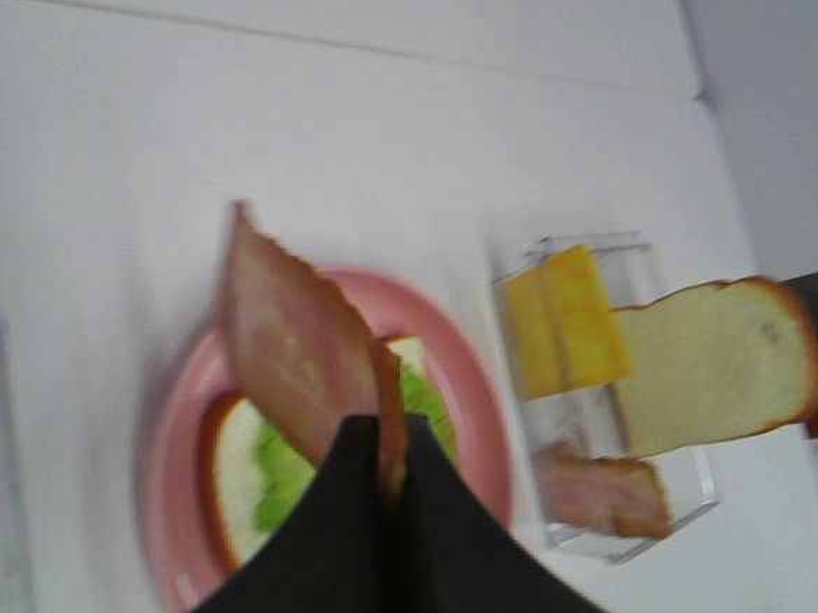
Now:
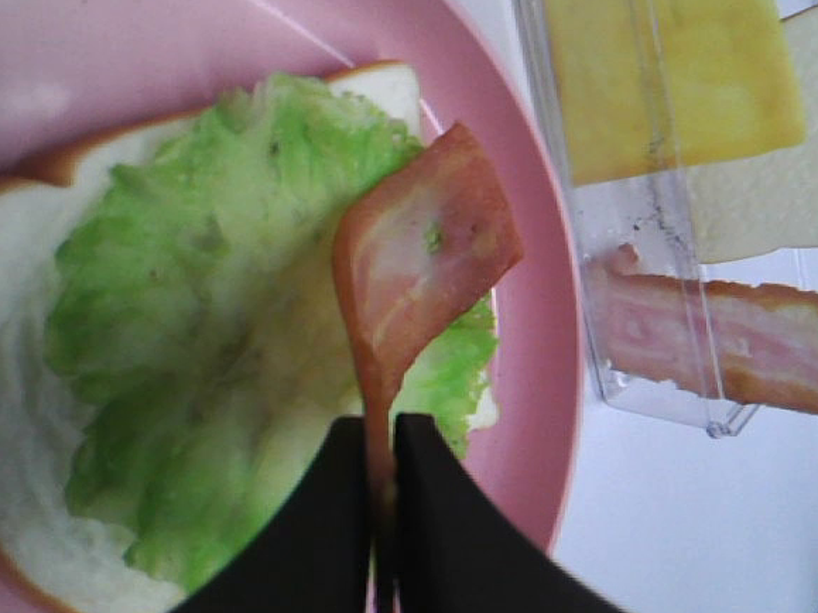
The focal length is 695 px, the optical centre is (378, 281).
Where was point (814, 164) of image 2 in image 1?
[691, 394]
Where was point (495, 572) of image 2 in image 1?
on the gripper
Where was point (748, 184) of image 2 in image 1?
[656, 406]
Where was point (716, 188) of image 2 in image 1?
[638, 408]
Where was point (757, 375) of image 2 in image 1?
[626, 516]
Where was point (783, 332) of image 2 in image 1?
[636, 488]
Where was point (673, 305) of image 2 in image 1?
[582, 473]
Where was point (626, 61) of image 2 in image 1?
[544, 329]
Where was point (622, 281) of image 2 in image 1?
[556, 459]
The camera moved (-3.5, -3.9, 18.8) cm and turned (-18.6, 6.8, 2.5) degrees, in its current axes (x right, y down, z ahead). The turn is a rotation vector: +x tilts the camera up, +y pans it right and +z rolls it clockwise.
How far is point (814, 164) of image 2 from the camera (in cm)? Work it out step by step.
In image 1: (691, 394)
Lens distortion: small
Corrected for the turn = (691, 394) rotated by (18.6, -6.8, -2.5) degrees = (596, 155)
Disparity in x = 596 - 814 = -218 px
Pixels from centre = 596 - 378 = 218 px
Depth = (focal length * move right - pixels from centre * move ahead) / disparity = (695 * (-3.5) - 218 * 18.8) / (-218) = (-2432.5 - 4098.4) / (-218) = -6530.9 / (-218) = 30.0 cm
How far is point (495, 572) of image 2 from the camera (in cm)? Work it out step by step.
In image 1: it moves with the camera, so can't triangulate
Depth by eye ≈ 7.2 cm
